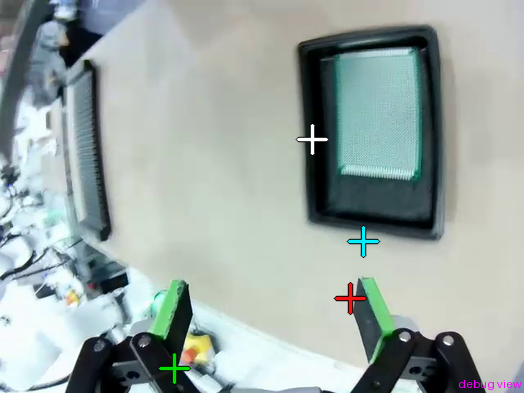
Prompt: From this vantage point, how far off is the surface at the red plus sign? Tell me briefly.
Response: Estimated at 0.32 m.

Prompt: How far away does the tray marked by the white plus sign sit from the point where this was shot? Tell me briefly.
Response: Roughly 0.29 m.

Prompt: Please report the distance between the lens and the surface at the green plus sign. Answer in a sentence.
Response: It's roughly 0.08 m from the lens.

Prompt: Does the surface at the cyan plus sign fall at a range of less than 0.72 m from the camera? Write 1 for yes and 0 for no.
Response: 1

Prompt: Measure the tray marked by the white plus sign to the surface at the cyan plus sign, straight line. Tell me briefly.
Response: About 0.12 m, straight-line.

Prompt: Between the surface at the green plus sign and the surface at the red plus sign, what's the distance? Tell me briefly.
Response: Roughly 0.28 m.

